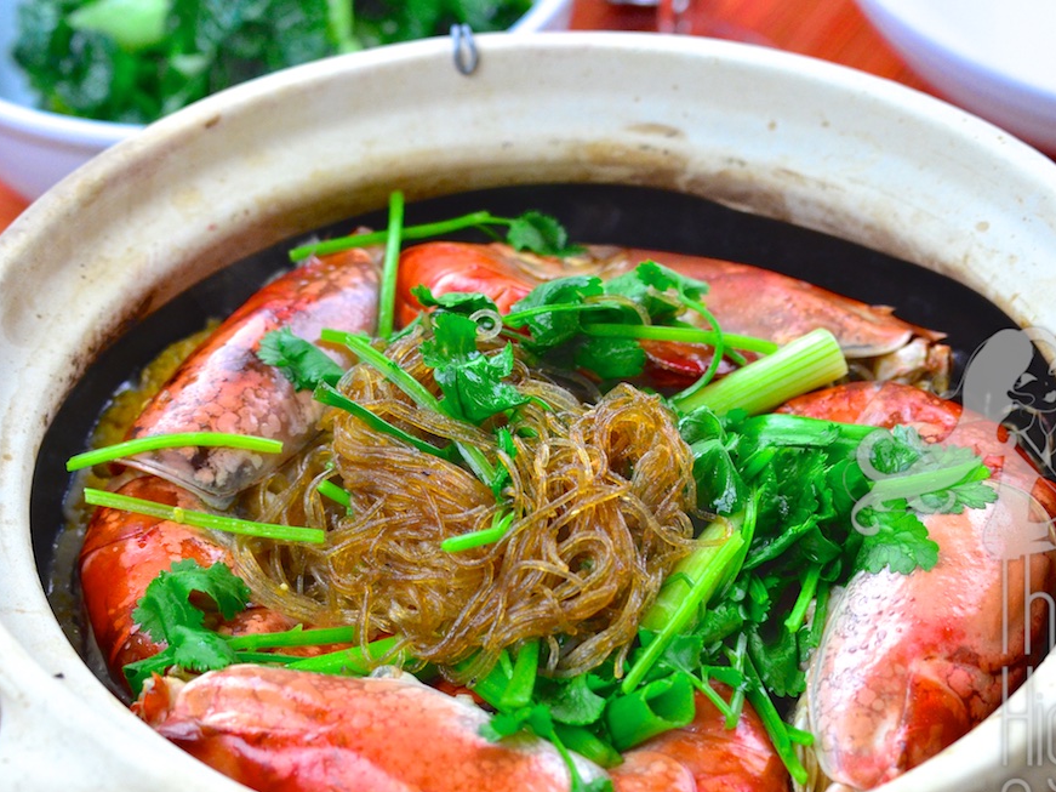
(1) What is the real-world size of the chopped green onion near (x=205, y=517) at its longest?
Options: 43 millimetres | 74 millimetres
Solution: 43 millimetres
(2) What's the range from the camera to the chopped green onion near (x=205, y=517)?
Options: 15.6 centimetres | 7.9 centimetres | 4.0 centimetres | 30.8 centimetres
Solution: 30.8 centimetres
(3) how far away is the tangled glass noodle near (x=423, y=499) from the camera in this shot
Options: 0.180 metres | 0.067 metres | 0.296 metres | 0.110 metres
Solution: 0.296 metres
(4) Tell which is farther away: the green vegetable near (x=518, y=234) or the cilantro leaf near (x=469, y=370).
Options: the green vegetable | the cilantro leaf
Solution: the green vegetable
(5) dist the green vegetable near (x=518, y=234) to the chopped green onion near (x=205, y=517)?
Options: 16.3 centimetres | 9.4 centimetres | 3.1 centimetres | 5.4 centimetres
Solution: 9.4 centimetres
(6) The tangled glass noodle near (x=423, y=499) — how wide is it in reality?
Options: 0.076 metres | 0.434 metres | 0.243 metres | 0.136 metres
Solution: 0.076 metres
